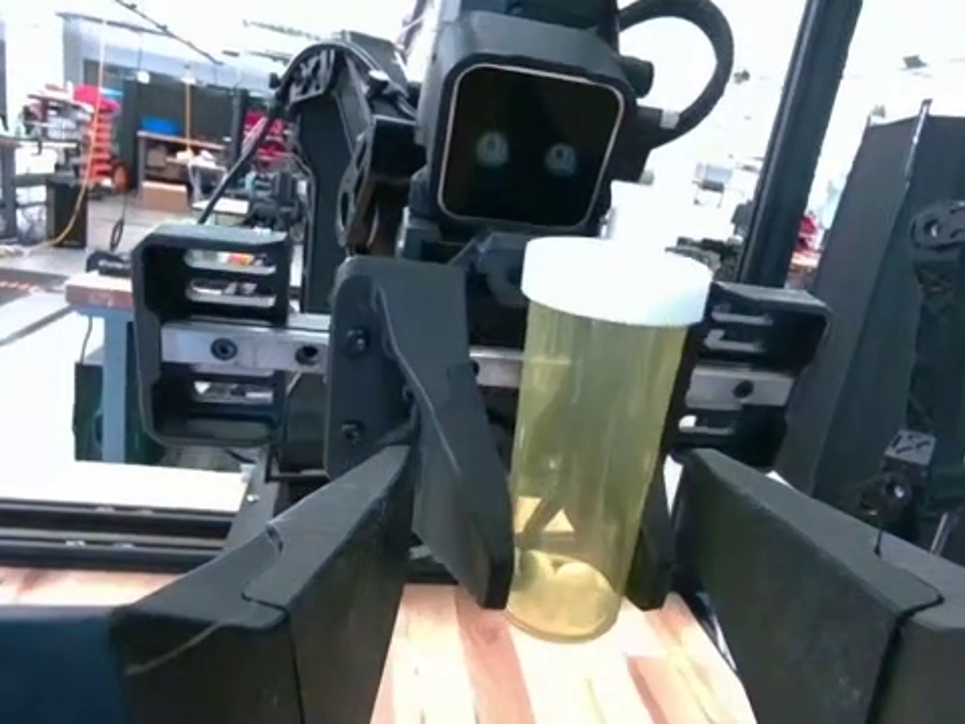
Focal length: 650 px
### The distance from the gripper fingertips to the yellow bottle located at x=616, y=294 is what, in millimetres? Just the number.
35

